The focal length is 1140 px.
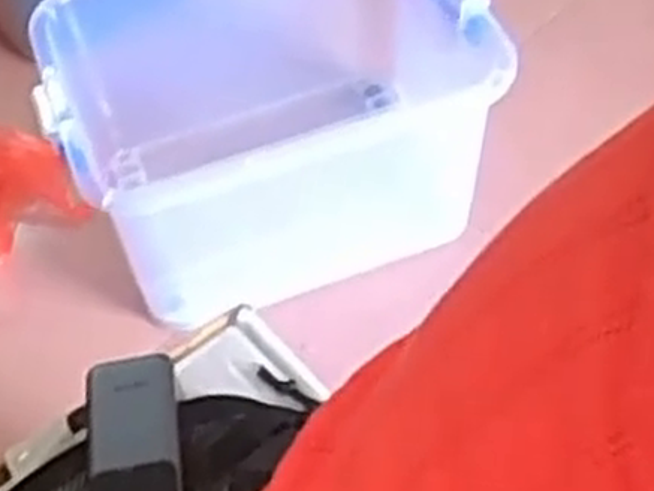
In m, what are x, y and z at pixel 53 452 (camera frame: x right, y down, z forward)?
(-0.171, 0.128, 0.722)

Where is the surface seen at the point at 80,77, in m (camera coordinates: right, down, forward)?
(-0.296, -0.201, 1.341)

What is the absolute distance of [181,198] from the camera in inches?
43.21

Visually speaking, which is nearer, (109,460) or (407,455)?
(407,455)

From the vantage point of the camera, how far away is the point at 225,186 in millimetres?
1103

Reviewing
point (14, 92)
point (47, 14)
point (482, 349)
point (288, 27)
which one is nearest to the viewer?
point (482, 349)

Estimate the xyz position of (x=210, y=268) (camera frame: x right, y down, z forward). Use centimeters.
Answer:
(-12.6, 2.4, 122.9)

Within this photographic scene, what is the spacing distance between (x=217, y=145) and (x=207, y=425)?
0.790m

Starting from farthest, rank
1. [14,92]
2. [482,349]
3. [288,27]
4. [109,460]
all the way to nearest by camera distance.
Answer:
[14,92]
[288,27]
[109,460]
[482,349]

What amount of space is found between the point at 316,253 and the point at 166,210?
209 mm

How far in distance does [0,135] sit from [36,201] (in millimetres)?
93

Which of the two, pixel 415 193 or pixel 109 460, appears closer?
pixel 109 460

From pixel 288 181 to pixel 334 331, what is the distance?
0.280 meters

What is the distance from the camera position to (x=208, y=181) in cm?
109.6

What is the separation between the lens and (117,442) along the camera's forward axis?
2.211 ft

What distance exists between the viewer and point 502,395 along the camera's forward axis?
0.192 m

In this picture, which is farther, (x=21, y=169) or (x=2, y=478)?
(x=21, y=169)

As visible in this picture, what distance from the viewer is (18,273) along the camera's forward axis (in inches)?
51.57

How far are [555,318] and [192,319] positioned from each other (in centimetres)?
112.8

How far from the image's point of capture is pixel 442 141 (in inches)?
45.99

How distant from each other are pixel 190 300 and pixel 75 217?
0.222 m

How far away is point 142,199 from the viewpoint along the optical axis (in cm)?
109.6

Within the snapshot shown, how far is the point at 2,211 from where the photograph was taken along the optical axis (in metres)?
1.397
